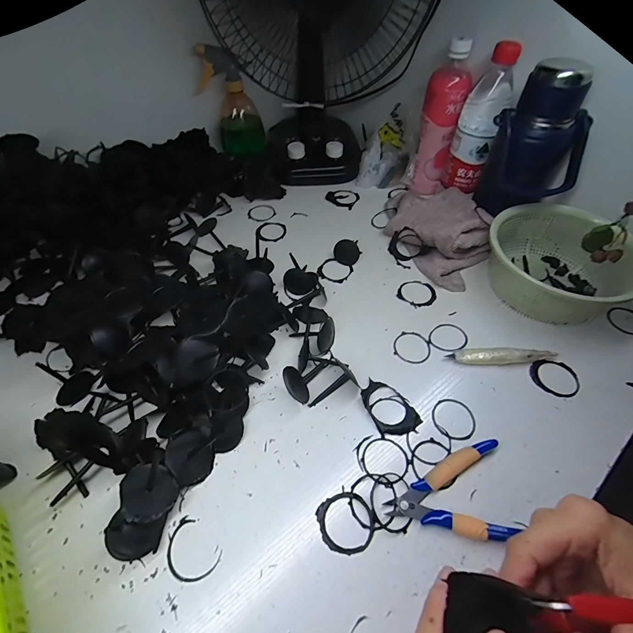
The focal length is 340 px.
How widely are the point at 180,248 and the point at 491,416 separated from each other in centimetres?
45.2

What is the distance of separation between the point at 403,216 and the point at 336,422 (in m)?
0.32

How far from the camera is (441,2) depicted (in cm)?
46.7

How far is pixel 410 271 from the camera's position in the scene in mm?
497

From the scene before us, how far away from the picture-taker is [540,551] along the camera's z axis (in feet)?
0.62

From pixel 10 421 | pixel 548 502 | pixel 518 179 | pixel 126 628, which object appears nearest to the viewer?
pixel 126 628

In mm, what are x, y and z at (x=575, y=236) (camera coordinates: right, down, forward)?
(359, -110, 478)

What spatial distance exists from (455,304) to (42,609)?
0.50 meters

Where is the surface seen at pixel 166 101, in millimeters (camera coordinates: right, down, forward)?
(-261, -374, 601)

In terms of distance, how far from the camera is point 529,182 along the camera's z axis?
0.46 metres

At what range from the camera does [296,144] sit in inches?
24.49

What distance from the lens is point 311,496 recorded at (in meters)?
0.32

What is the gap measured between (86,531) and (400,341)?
0.36m

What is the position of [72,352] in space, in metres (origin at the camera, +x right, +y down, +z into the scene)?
(-0.256, 0.038, 0.362)

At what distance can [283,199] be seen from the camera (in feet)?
1.99

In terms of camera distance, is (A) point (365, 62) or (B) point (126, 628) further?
(A) point (365, 62)

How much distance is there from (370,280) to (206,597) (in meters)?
0.38

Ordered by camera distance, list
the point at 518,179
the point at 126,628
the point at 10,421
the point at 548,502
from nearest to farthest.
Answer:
1. the point at 126,628
2. the point at 548,502
3. the point at 10,421
4. the point at 518,179

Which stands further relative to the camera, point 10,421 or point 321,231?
point 321,231

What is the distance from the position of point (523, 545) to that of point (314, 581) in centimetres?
16.5

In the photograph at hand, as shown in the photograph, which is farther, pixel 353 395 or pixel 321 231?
pixel 321 231

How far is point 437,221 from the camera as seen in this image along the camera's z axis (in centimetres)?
49.3

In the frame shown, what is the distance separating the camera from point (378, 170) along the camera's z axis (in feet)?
2.09
